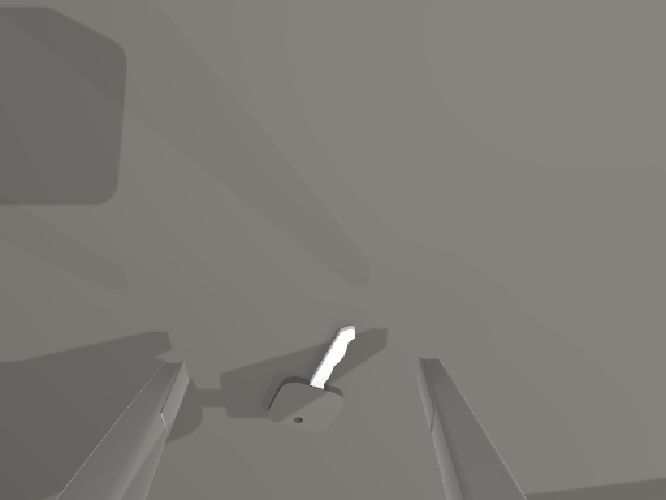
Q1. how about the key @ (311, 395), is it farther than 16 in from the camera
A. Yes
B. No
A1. B. No

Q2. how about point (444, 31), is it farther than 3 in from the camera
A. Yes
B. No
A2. A. Yes

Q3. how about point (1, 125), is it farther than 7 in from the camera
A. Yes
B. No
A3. B. No

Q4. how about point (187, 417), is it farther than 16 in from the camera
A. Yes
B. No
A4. B. No

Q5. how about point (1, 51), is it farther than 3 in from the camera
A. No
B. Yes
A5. B. Yes

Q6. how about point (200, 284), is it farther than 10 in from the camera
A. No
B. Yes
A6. A. No

